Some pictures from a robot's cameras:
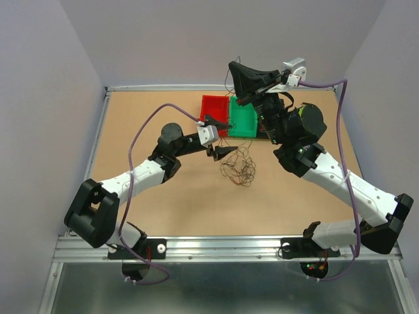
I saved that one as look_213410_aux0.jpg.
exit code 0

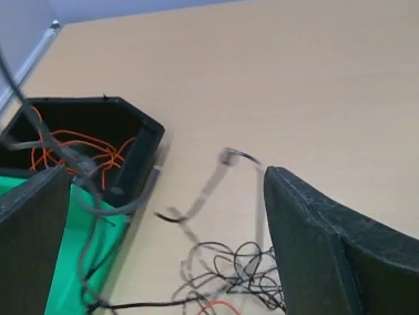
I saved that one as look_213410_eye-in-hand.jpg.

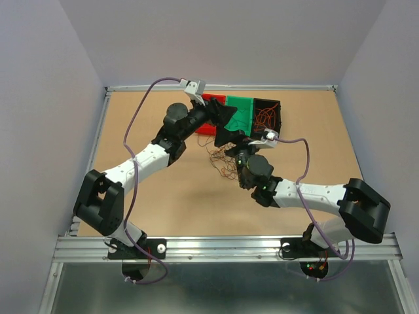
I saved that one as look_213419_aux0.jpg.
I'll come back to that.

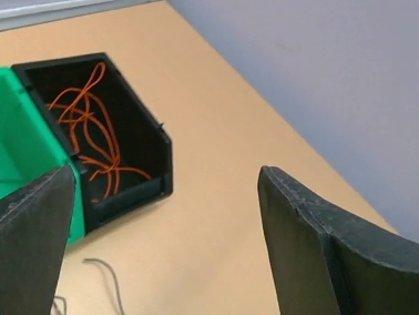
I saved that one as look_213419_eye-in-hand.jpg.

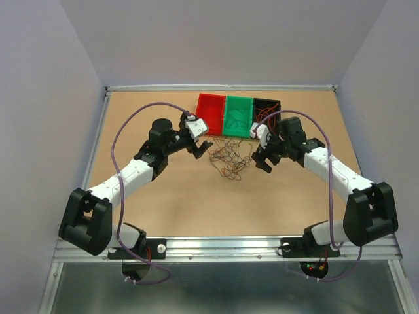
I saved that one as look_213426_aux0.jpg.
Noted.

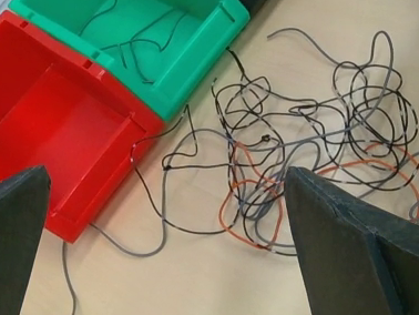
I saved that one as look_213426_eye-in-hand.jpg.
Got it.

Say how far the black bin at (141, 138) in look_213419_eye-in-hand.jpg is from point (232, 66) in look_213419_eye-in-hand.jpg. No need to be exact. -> 0.37 metres
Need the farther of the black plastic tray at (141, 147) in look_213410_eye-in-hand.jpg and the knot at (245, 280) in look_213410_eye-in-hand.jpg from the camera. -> the black plastic tray
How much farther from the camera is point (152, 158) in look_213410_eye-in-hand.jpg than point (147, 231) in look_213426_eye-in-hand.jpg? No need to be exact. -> 0.14 metres
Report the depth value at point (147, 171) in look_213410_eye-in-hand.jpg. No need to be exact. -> 0.51 metres
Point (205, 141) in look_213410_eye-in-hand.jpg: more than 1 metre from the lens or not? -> no
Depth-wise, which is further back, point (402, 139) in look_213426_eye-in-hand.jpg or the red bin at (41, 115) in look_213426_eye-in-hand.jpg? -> the red bin at (41, 115) in look_213426_eye-in-hand.jpg
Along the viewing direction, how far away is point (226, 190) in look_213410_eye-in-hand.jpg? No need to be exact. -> 0.47 metres
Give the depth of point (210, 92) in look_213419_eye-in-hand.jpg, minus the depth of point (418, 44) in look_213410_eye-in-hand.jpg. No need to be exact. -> 0.16 metres
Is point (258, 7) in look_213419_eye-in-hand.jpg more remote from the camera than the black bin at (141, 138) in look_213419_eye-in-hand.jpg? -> yes
